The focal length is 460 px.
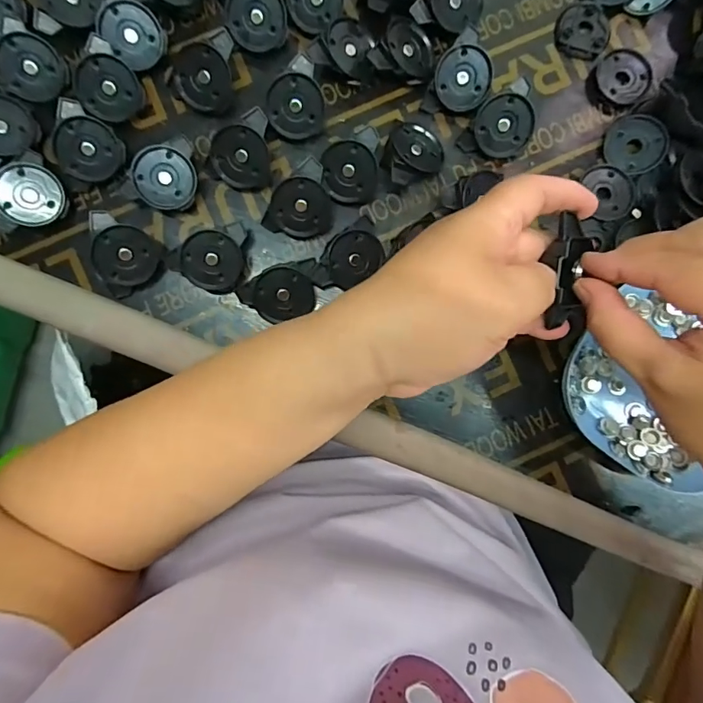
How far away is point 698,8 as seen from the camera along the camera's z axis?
343 millimetres

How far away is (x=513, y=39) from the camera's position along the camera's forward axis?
1.134ft

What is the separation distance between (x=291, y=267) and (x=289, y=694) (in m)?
0.237

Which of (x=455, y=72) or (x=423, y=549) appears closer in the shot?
(x=423, y=549)

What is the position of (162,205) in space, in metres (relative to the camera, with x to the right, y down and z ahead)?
(-0.137, -0.106, 0.327)

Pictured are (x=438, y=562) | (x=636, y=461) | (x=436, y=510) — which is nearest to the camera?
(x=438, y=562)

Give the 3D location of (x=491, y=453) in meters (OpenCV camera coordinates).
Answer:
(0.106, 0.076, 0.347)

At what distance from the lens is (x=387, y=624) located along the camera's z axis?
213 mm

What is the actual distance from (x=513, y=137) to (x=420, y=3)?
11.9cm

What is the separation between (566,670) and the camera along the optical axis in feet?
0.682

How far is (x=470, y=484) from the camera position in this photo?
341 millimetres

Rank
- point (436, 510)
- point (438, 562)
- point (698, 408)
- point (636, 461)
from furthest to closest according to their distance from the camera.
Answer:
point (636, 461), point (436, 510), point (438, 562), point (698, 408)

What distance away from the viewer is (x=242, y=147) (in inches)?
12.62

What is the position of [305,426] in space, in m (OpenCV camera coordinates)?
(-0.021, 0.033, 0.206)

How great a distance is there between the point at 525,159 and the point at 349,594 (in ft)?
1.051

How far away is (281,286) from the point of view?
0.324 m

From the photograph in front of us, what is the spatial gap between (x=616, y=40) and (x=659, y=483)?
1.103ft

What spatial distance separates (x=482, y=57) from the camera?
31.9 cm

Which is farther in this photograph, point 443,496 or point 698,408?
point 443,496

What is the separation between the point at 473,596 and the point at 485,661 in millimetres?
32

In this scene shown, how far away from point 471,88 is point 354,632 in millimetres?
352

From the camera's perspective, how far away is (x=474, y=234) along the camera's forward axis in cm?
18.5

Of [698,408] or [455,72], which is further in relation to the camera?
[455,72]
